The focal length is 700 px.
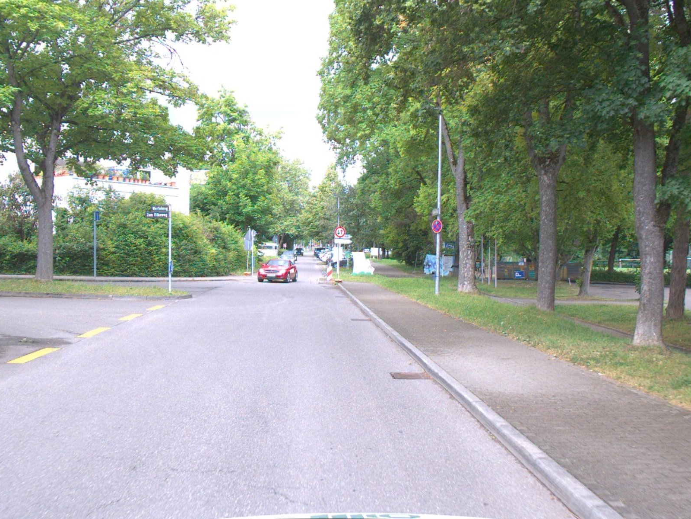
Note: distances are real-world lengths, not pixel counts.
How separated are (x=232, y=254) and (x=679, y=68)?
37568 millimetres

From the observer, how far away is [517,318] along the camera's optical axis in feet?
50.8

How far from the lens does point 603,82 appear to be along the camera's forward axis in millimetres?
11756

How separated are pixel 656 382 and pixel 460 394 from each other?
218cm

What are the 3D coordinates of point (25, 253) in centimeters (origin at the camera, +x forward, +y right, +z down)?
(3191, -1479, -28)

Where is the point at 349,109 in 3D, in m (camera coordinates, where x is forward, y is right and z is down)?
(24.78, 0.14, -5.08)

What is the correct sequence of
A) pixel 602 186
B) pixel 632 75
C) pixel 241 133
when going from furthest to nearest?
pixel 241 133 > pixel 602 186 > pixel 632 75

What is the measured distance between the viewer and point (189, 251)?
38398 mm

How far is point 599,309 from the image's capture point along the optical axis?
2900cm

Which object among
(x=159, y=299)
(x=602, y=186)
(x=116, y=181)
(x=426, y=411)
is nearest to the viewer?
(x=426, y=411)

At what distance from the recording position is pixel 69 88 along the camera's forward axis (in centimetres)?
2261

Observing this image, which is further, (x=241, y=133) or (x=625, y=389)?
(x=241, y=133)

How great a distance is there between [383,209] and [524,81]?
142 ft

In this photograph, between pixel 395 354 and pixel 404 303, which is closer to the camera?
pixel 395 354

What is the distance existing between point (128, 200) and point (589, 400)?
35178 millimetres

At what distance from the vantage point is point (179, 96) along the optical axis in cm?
2241

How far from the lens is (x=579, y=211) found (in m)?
29.4

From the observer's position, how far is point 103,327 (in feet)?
46.9

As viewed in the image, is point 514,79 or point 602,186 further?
point 602,186

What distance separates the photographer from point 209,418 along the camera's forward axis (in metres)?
6.70

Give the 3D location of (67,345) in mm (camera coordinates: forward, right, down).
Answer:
(11593, -4670, 1371)

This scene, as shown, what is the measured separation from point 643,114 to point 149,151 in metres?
19.4

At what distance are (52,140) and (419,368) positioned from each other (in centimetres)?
1812
